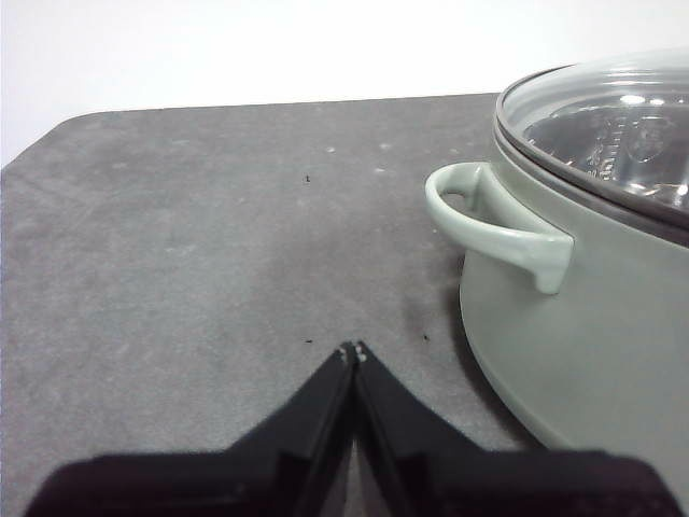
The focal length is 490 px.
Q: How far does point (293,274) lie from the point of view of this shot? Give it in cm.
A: 36.6 centimeters.
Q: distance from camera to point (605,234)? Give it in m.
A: 0.159 meters.
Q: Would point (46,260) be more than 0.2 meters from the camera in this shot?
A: Yes.
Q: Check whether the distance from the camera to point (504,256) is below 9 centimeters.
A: No.
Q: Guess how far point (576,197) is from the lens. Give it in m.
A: 0.165 meters.
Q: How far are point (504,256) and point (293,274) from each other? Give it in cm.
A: 21.3 centimeters.
